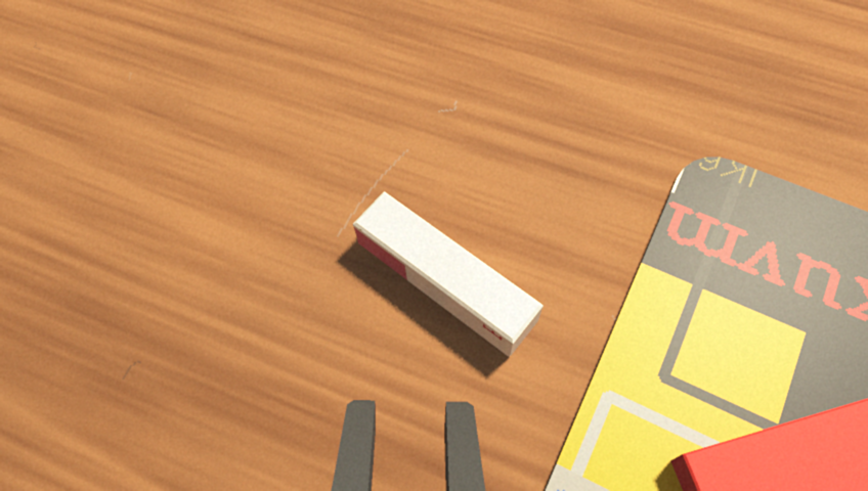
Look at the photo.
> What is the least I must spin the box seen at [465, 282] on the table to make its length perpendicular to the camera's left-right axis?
47 deg
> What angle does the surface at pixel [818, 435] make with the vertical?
90 deg
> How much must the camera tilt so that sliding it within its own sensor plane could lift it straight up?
64 deg
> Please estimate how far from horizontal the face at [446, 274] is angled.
0 deg
